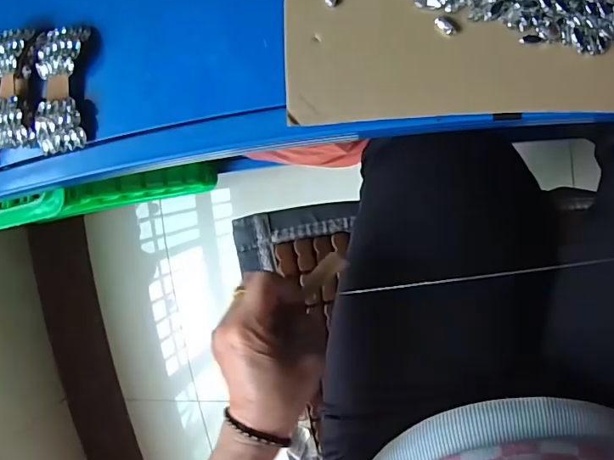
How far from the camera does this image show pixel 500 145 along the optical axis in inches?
17.34

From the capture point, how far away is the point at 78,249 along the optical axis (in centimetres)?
115.3

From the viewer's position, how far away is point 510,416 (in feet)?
1.052

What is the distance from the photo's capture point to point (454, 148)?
41.3cm

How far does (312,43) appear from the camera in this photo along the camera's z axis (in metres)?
0.295

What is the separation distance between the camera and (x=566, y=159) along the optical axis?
801mm

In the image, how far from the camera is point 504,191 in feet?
1.414

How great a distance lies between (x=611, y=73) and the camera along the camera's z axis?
0.827 ft

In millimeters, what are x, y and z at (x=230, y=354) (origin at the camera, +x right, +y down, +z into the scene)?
(-52, 80, 334)

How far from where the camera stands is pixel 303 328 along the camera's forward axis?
364 millimetres
